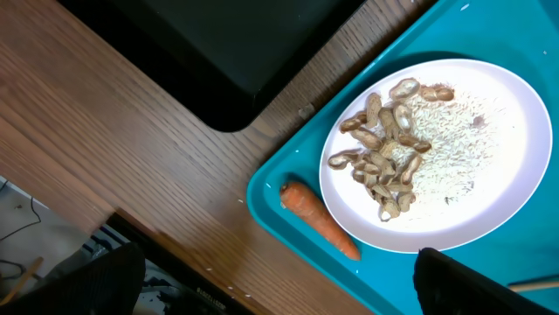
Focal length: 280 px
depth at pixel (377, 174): 250 millimetres
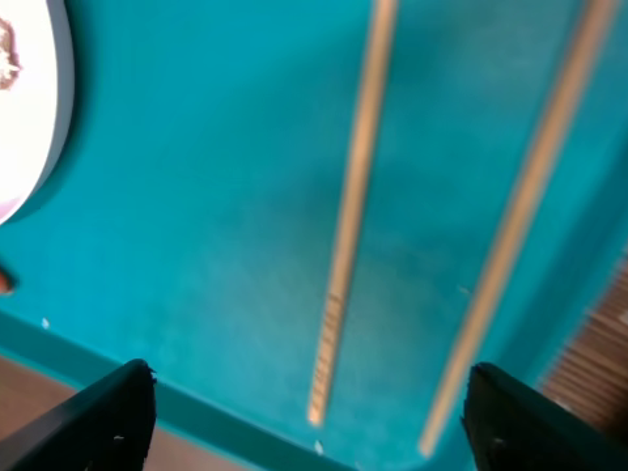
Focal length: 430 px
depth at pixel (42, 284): 232 millimetres
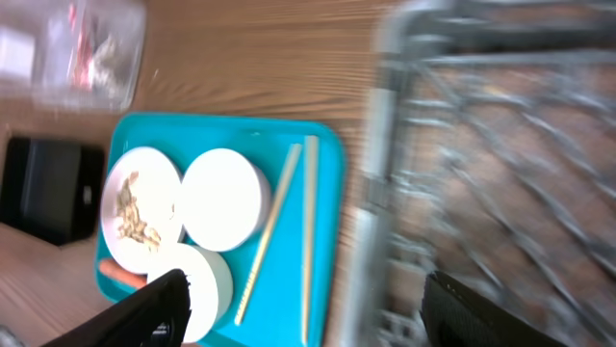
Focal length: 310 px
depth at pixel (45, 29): 654 millimetres
